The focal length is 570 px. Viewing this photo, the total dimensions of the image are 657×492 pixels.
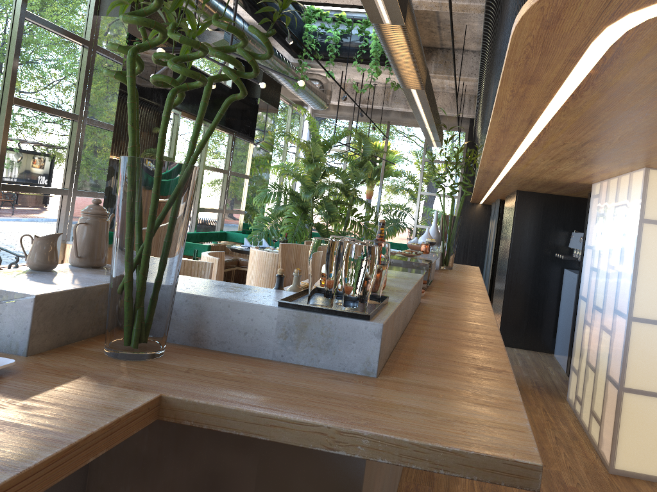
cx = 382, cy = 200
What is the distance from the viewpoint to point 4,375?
49.1 inches

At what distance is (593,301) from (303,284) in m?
2.78

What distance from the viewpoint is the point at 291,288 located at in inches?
83.4

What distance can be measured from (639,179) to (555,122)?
1.54m

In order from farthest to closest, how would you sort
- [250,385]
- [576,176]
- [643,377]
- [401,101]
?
[401,101] → [576,176] → [643,377] → [250,385]

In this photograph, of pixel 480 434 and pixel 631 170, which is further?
pixel 631 170

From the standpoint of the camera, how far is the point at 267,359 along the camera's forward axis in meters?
1.63

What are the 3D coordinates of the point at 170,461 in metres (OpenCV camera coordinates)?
(-0.62, 0.76, 1.66)

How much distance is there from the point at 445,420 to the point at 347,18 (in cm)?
901

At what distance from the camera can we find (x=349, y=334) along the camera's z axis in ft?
5.25

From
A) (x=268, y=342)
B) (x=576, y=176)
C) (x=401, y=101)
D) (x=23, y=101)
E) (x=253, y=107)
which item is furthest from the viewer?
(x=401, y=101)

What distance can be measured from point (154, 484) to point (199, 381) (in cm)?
55

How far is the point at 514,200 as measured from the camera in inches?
294

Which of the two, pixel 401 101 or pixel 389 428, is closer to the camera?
pixel 389 428

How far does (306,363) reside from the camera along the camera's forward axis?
1.61m

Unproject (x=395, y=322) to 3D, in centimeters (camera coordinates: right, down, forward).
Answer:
(4, 41, 191)

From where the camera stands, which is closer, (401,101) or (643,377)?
(643,377)

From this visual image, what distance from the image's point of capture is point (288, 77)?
544cm

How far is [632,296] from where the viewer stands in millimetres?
3752

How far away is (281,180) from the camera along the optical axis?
13.1 metres

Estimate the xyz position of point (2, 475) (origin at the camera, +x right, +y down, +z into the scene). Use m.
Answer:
(-0.56, 0.41, 0.84)

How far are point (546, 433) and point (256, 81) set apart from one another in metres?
4.14

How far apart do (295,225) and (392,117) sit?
5.22m
